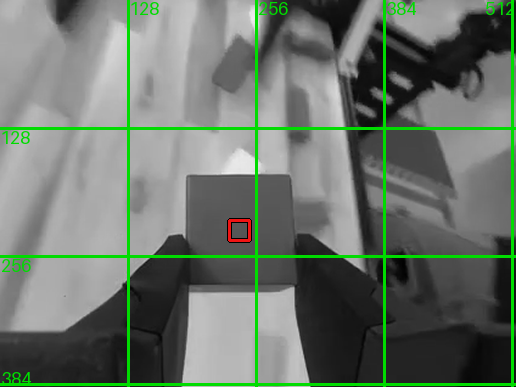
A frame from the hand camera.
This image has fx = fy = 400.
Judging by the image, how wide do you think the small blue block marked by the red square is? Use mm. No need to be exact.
29 millimeters
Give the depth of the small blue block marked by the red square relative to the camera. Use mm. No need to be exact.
105 millimeters
